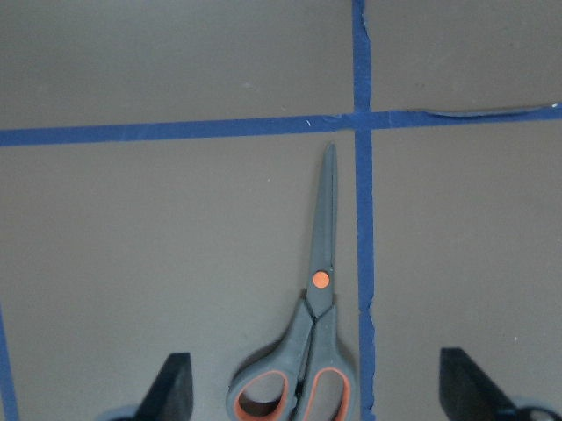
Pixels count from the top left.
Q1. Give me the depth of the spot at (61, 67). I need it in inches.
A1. 9.4

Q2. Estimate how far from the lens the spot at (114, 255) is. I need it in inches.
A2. 10.0

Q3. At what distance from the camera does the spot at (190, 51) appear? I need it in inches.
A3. 9.2

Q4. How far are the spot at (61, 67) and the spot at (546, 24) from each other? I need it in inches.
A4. 10.9

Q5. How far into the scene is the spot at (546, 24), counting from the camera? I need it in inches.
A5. 8.8

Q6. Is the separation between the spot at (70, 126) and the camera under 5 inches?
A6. no

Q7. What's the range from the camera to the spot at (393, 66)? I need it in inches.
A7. 9.1

